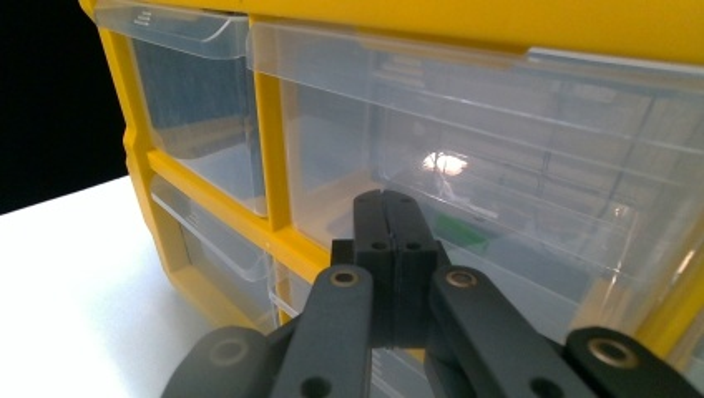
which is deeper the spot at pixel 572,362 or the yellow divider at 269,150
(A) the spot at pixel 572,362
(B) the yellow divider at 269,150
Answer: (B)
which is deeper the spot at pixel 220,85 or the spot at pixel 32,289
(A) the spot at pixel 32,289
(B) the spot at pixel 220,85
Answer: (A)
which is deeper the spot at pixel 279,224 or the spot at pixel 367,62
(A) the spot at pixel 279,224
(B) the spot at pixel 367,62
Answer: (A)
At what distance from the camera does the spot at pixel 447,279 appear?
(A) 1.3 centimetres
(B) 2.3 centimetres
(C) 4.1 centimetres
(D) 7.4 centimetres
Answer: (D)
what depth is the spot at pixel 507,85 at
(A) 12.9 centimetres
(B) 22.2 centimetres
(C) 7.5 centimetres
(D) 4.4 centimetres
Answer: (C)
